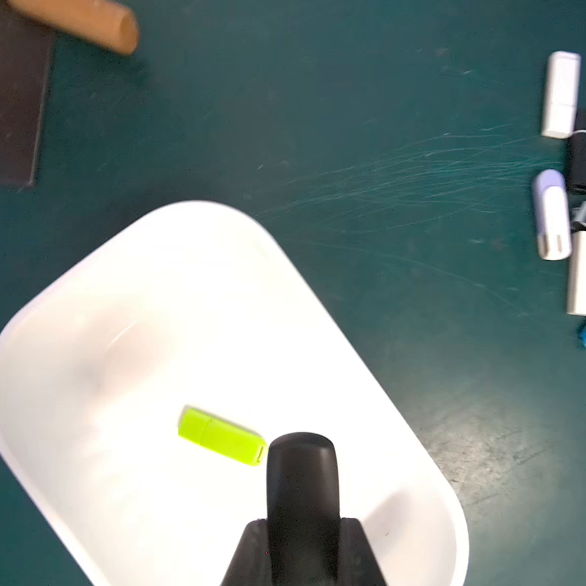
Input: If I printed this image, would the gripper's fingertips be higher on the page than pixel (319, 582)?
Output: yes
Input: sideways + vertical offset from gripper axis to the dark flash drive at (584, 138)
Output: 19.8 centimetres to the right; 8.6 centimetres up
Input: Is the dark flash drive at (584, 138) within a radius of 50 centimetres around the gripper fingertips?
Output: yes
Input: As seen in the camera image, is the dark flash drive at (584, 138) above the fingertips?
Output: yes
